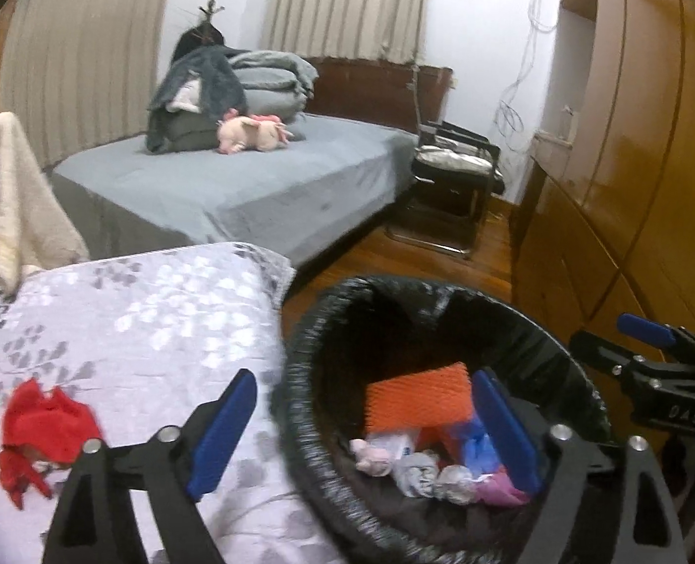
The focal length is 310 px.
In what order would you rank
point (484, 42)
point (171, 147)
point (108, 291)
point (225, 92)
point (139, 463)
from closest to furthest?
point (139, 463) < point (108, 291) < point (225, 92) < point (171, 147) < point (484, 42)

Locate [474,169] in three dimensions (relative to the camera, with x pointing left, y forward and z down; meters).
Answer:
(-0.593, 1.278, -0.534)

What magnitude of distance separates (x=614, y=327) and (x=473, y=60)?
2.227 meters

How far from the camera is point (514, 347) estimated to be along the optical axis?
0.338 metres

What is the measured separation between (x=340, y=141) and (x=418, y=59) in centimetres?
122.0

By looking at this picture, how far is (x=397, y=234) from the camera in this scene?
1616 millimetres

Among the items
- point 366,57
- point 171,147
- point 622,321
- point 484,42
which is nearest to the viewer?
point 622,321

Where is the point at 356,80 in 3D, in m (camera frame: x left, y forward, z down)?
(-0.050, 2.072, -1.637)

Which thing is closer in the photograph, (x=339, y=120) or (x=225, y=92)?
(x=225, y=92)

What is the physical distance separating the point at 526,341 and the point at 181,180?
0.928 meters

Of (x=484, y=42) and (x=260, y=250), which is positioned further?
(x=484, y=42)

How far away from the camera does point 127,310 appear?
29.4 centimetres

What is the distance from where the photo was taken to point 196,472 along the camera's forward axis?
0.059m

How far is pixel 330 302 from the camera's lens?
0.299 metres

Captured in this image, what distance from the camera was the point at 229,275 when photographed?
0.362 m

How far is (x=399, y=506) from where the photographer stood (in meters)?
0.249

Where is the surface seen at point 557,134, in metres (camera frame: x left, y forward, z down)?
(-1.413, 1.524, -1.021)

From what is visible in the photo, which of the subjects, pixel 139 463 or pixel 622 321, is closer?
pixel 139 463

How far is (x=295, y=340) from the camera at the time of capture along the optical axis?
0.255 meters

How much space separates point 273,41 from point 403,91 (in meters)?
1.382

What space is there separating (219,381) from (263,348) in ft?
0.187

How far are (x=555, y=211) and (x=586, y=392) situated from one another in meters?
0.974

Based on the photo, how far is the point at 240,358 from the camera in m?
0.262
